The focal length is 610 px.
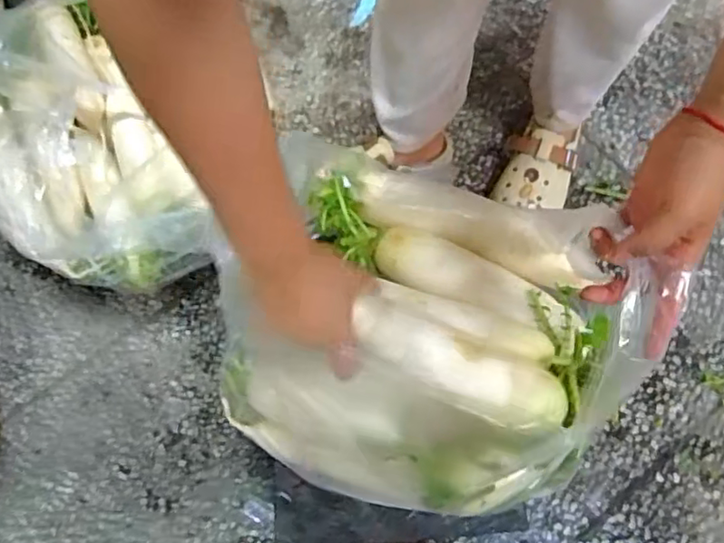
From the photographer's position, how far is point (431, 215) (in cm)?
70.9

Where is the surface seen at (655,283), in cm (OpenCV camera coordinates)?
(20.6, 0.8, 42.3)

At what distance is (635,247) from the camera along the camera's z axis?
0.409m

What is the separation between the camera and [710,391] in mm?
833

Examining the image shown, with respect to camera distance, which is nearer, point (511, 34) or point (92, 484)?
point (92, 484)

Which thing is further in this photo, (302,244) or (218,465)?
(218,465)

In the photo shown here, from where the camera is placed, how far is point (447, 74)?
29.73 inches

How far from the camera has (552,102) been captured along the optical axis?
2.714 feet

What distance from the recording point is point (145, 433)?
0.836 metres

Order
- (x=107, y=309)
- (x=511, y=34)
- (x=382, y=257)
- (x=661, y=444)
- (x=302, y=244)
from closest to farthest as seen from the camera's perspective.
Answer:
(x=302, y=244)
(x=382, y=257)
(x=661, y=444)
(x=107, y=309)
(x=511, y=34)

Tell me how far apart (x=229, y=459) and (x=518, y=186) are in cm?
55.7

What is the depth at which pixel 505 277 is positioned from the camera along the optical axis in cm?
65.9

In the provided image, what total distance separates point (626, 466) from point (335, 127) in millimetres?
658

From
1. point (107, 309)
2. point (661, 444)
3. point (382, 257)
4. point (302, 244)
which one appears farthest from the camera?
point (107, 309)

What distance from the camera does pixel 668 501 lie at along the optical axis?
787 mm

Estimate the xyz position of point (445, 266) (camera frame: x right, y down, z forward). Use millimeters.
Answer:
(89, -5, 648)

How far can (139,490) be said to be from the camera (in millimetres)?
810

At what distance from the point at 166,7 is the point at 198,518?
0.668 meters

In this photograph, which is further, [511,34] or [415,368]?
[511,34]

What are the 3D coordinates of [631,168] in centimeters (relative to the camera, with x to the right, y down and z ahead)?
(42.7, -16.3, 95.6)

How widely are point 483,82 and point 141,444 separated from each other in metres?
0.762

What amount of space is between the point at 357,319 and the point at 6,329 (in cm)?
62.3

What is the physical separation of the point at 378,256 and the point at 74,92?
0.447m
